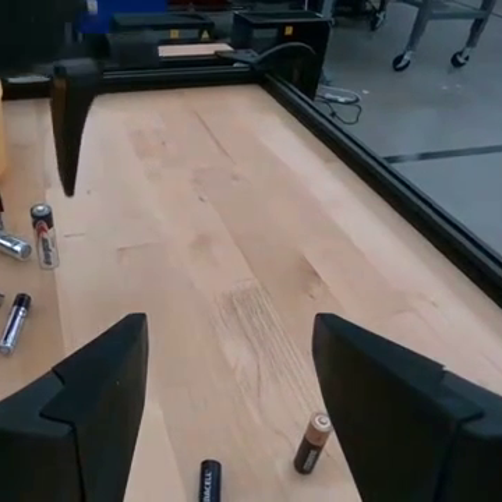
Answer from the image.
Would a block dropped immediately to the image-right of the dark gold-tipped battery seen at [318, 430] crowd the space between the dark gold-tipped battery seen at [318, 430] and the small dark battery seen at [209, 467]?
no
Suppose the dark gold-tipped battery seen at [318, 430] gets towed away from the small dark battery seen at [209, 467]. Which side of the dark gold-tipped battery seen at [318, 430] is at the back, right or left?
left
